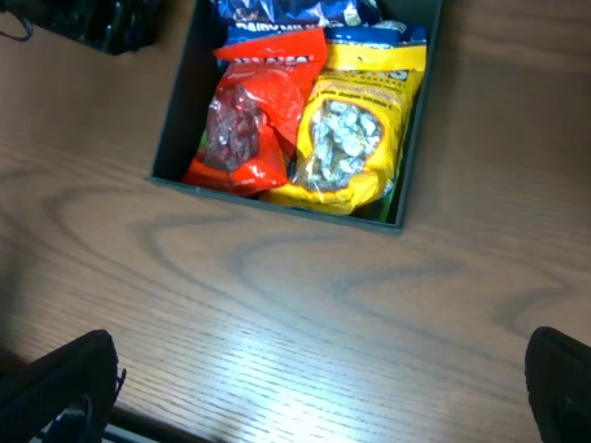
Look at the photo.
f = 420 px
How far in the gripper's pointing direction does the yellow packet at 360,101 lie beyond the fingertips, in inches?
9.9 in more.
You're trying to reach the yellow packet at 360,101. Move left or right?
Right, judging by the image.
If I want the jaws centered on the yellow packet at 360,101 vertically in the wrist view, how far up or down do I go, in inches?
It's 0.5 in up.
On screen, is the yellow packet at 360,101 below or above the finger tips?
The yellow packet at 360,101 appears above the finger tips in the photo.
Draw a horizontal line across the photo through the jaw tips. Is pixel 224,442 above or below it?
In the photo, pixel 224,442 is below the jaw tips.
